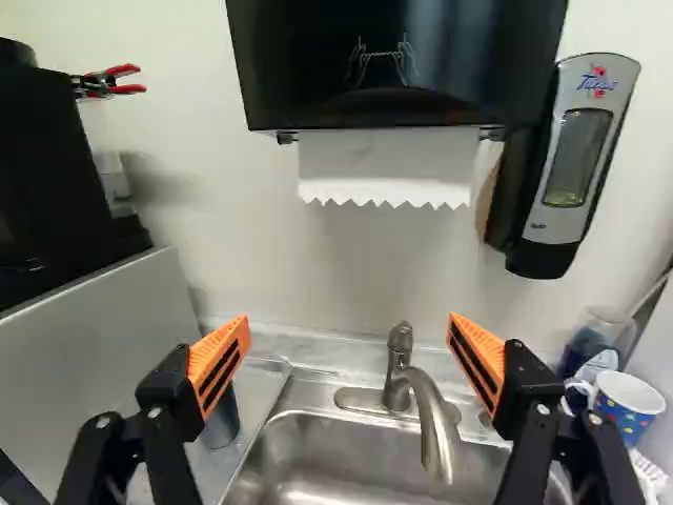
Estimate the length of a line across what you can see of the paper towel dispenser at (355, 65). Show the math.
Physical size: about 28.6 cm
Opposite edges: (237, 65), (553, 65)
Size in the image = 553 - 237 = 316 px
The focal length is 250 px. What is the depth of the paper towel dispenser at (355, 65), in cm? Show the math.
Depth = focal length * physical size / size in the image = 250 * 28.6 / 316 = 22.6 cm
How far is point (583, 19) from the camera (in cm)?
31.7
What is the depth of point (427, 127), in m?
0.247
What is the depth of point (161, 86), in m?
0.469
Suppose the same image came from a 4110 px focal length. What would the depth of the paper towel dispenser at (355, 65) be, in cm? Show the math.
Depth = focal length * physical size / size in the image = 4110 * 28.6 / 316 = 372.0 cm
